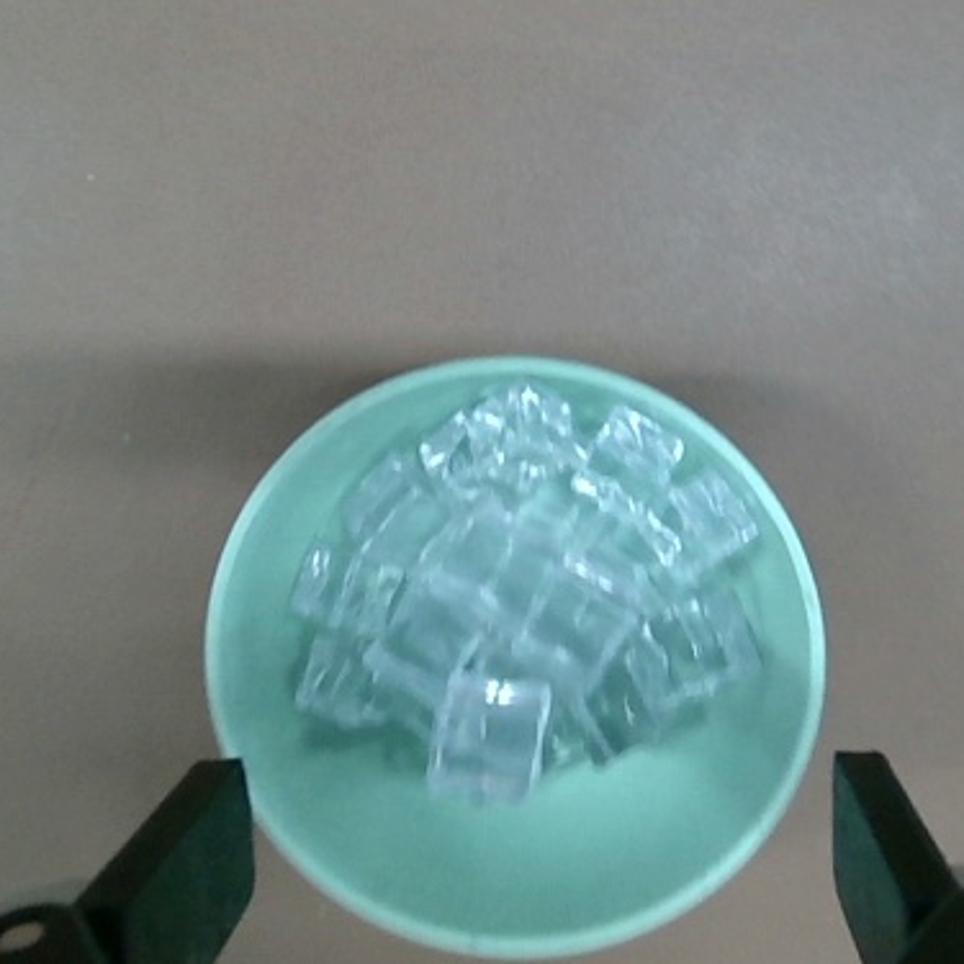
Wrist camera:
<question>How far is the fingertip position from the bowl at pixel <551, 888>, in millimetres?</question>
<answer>86 mm</answer>
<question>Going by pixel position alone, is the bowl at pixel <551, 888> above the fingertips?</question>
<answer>no</answer>
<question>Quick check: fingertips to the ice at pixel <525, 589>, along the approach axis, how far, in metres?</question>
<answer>0.076 m</answer>
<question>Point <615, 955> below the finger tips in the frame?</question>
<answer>yes</answer>
